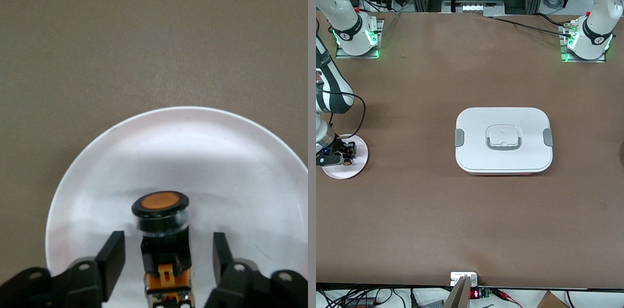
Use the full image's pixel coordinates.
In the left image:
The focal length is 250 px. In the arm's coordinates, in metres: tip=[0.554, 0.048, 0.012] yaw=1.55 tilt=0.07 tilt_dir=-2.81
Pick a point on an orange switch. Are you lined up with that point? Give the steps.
Orange switch: at (164, 221)
Spot straight below the gripper: (169, 245)
Error right in the image ≈ -0.001 m
Error up in the image ≈ 0.025 m
Image right, in the arm's axes = (cos(yaw), sin(yaw)) = (cos(1.55), sin(1.55)) = (0.021, 1.000)
Image up, in the arm's axes = (-sin(yaw), cos(yaw)) = (-1.000, 0.021)
Move = error right × image right + error up × image up = -0.001 × (0.021, 1.000) + 0.025 × (-1.000, 0.021) = (-0.025, 0.000) m
Goal = tip + move = (0.554, 0.048) + (-0.025, 0.000) = (0.529, 0.048) m
Length of the move = √((-0.025)² + 0.000²) = 0.025 m
Lined up (within 0.02 m)? 0.025 ≥ 0.02, so no
